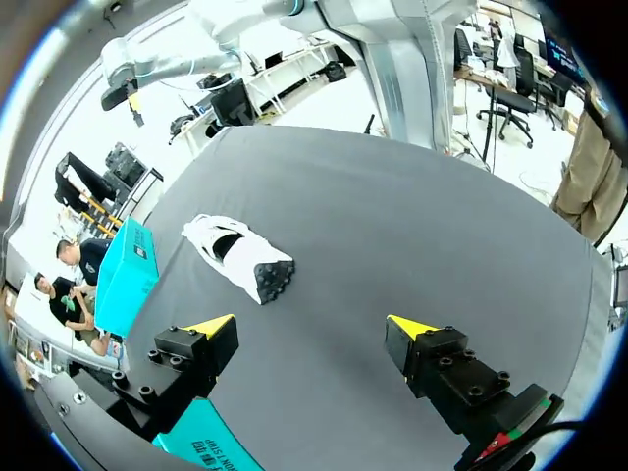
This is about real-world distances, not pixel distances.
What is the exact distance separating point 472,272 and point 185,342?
317 mm

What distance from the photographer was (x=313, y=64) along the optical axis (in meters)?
3.102

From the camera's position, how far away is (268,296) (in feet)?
1.033

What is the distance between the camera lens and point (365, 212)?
1.124ft

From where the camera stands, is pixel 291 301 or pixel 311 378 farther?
pixel 291 301

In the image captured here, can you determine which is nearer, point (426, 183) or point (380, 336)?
point (380, 336)

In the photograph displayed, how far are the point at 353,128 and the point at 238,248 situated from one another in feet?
6.552

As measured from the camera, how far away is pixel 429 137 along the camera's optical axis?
641 mm

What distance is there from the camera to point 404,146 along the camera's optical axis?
0.390 metres

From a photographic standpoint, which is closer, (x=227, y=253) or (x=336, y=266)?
(x=227, y=253)

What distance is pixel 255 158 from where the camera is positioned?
59.6 cm

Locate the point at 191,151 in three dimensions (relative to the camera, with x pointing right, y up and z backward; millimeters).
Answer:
(-1784, 1320, -2492)

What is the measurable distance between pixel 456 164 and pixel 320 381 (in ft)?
1.459

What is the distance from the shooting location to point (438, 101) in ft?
1.628

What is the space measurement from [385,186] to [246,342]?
0.364 metres

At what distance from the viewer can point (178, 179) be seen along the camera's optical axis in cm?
87.1

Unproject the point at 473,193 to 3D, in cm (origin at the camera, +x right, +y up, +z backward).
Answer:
(28.3, 8.2, -27.7)

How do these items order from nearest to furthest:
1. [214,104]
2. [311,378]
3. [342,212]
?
[311,378]
[342,212]
[214,104]

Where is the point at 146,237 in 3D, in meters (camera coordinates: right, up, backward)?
(-0.650, 0.011, -0.624)

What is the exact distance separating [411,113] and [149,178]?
331.4 centimetres

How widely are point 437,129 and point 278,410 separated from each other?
0.931 metres

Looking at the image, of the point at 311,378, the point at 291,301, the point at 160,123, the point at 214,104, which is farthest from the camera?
the point at 160,123

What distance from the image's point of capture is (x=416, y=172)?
13.55 inches
